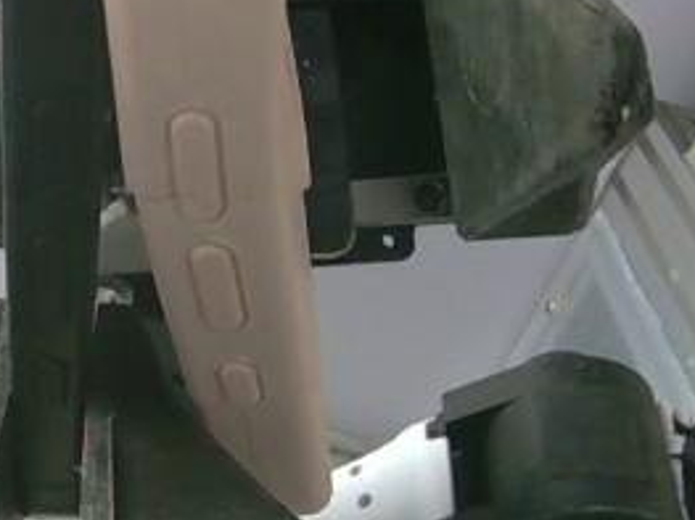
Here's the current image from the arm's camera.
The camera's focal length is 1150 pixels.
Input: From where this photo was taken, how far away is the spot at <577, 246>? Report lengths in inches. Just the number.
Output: 29.3
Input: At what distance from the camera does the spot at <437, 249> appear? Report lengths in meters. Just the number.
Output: 0.748
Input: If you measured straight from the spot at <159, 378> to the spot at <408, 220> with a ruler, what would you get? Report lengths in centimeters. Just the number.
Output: 12.7
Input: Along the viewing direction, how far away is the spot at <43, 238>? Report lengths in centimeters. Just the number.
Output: 9.8
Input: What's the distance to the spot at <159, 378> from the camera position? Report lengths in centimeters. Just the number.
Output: 11.1
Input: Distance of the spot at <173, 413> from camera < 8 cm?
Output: No
